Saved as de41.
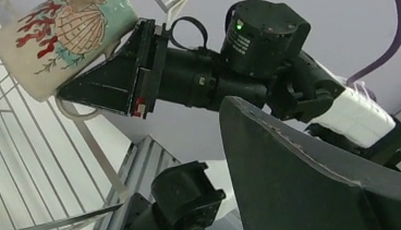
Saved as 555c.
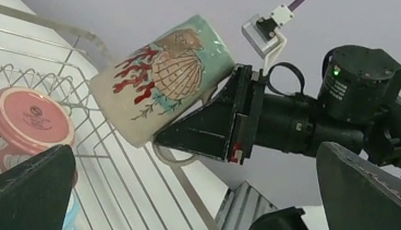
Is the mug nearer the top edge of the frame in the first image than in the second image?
yes
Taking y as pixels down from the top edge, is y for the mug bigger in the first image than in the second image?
no
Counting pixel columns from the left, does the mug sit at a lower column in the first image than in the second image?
yes
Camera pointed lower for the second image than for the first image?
no
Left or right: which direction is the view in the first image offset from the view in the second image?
right
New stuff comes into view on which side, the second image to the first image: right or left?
right
